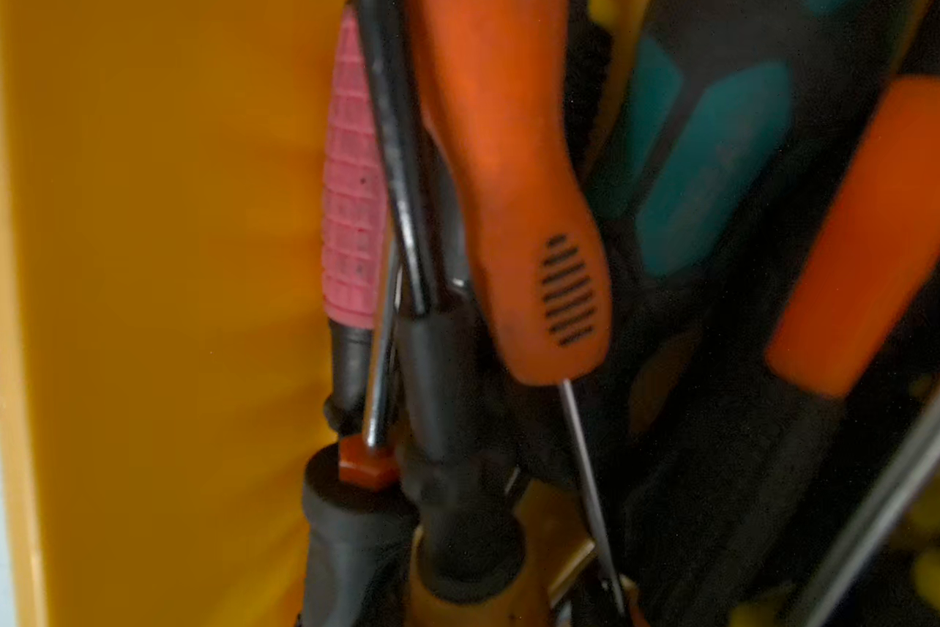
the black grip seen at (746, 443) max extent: 4 cm
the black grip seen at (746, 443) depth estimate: 7 cm
